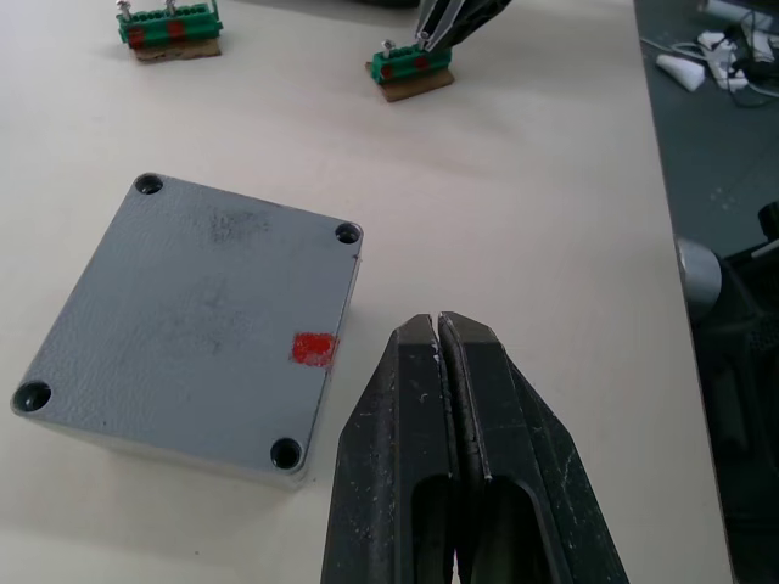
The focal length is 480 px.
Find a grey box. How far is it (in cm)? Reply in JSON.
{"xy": [188, 349], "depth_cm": 12.3}
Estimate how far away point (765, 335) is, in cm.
29.7
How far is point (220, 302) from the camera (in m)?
0.131
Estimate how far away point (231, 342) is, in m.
0.126
